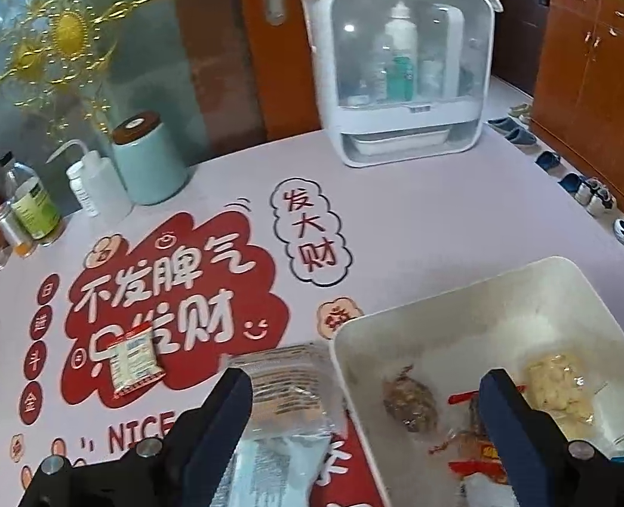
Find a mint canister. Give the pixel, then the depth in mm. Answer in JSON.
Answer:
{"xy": [147, 160], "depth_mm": 535}

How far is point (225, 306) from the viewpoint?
425mm

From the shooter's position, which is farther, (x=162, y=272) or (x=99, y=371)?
(x=162, y=272)

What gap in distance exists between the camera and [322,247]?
0.466m

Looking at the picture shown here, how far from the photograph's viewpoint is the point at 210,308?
42.6 centimetres

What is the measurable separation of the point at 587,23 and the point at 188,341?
210.3cm

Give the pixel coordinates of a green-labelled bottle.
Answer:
(33, 202)

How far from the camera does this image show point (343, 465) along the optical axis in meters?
0.285

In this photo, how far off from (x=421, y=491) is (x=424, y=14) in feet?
1.912

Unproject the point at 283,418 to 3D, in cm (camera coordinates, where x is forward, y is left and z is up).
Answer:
(28.0, 2.6, -13.4)

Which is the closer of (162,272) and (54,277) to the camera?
(162,272)

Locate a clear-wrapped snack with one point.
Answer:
(287,376)

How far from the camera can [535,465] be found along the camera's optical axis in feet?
0.204

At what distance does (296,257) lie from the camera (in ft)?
1.513

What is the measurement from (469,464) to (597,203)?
1725mm

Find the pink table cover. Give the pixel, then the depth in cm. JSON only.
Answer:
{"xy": [423, 208], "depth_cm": 49.2}

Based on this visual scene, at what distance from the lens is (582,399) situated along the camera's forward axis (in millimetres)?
250

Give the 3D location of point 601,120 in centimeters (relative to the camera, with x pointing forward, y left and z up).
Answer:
(135.8, -143.8, 72.5)

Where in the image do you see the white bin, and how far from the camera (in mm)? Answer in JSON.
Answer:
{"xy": [592, 294], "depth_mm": 264}

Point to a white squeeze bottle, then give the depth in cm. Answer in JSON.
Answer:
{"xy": [90, 183], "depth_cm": 52.5}

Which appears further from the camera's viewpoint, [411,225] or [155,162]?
[155,162]

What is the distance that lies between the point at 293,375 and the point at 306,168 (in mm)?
381

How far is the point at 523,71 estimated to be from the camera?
2.317 m
